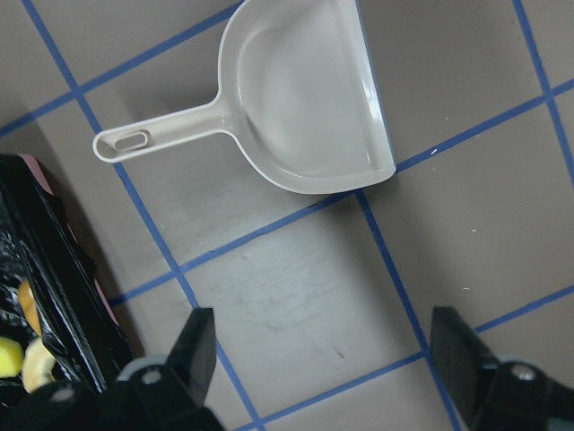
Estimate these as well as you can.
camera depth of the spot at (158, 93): 46.9 cm.
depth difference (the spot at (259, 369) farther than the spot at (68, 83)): 7.4 cm.
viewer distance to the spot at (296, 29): 45.5 cm.
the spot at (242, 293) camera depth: 51.7 cm.
